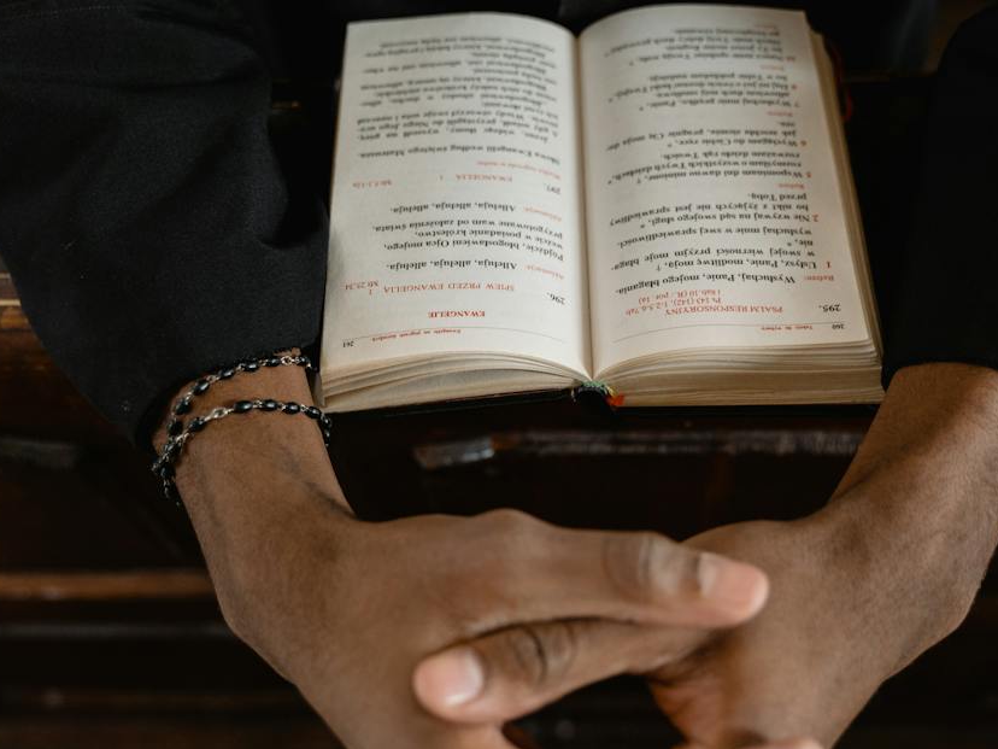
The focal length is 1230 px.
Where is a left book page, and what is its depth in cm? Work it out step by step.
Position in the image: (453, 214)
Edge pixels: (439, 398), (468, 13)
Size in the image = √((468 − 439)² + (398 − 13)²) = 386 px
Real size ≈ 16.0 cm
Distance from the camera = focal length × real size ÷ size in the image = 1230 × 16.0 ÷ 386 = 51.0 cm
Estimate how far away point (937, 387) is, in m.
0.458
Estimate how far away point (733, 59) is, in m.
0.570
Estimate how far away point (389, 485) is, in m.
0.607
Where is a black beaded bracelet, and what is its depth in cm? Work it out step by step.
Position in the image: (216, 415)
Edge pixels: (150, 466), (311, 404)
Size in the image = √((311 − 150)² + (466 − 404)²) = 173 px
Real size ≈ 6.5 cm
Distance from the camera = focal length × real size ÷ size in the image = 1230 × 6.5 ÷ 173 = 46.2 cm
